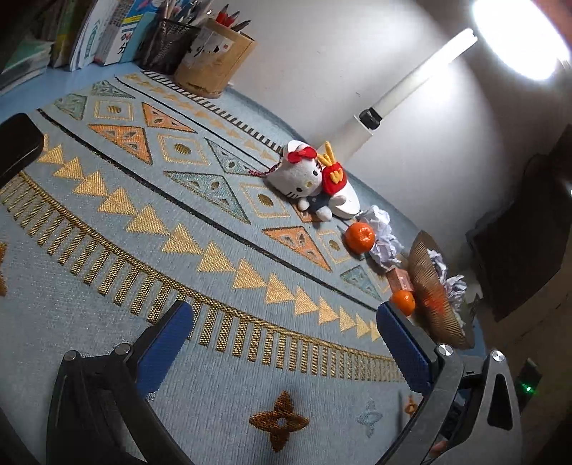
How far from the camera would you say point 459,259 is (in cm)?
58.0

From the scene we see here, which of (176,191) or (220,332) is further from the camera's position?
(176,191)

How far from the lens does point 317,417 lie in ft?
0.385

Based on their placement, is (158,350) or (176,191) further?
(176,191)

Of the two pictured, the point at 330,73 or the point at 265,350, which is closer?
the point at 265,350

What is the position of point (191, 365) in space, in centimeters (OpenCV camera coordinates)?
(-5.0, 6.8, 9.6)

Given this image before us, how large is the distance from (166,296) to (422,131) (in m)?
0.496

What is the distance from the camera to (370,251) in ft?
0.974

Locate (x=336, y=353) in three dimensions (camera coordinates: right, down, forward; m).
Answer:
(0.045, 0.098, 0.165)

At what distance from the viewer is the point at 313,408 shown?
121 mm

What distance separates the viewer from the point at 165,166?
0.161 m

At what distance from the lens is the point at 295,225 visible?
232 millimetres

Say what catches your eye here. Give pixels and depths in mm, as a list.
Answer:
- plush [307, 179]: 231 mm

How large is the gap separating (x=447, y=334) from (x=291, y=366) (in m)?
0.289

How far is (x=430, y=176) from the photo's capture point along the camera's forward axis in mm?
413

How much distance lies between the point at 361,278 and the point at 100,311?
266 mm

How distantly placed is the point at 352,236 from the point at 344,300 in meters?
0.090

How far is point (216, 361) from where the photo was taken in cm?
10.7
